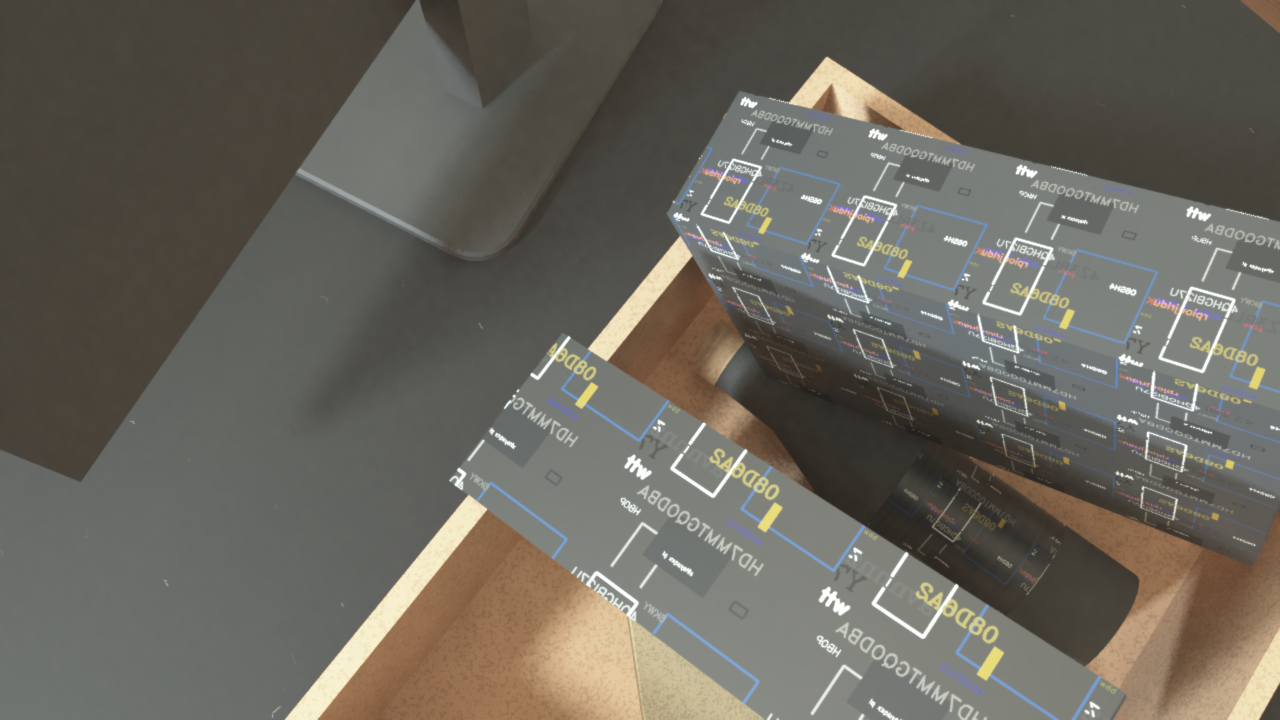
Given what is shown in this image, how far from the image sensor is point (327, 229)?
0.614m

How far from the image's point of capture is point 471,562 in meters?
0.492

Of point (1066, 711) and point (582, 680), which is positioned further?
point (582, 680)

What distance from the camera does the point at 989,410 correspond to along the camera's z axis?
42.8 centimetres

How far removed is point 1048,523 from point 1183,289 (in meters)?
0.206

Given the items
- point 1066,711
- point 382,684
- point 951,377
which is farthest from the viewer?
point 382,684

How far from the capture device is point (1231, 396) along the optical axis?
31.9cm

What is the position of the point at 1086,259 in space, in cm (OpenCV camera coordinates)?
(14.2, -3.2, 35.2)

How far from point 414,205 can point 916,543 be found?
319 millimetres

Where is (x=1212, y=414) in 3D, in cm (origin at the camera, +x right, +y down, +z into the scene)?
(17.3, 1.7, 33.5)

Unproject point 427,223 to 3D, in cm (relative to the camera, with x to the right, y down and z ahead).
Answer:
(-11.6, -7.5, 60.6)

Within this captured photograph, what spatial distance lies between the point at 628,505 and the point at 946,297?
0.125 meters

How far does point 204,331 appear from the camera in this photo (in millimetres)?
596

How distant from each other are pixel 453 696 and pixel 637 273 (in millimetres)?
240

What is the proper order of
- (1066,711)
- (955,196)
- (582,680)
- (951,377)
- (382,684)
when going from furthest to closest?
1. (582,680)
2. (382,684)
3. (951,377)
4. (955,196)
5. (1066,711)

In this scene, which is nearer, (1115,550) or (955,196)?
(955,196)

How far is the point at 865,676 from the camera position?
0.327 m

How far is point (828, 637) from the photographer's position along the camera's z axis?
33.4 cm

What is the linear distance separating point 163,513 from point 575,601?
216 mm

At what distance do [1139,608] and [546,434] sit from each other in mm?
348

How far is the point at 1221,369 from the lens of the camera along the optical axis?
0.323 meters

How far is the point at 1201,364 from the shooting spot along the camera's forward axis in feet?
1.068

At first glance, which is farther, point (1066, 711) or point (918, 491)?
point (918, 491)
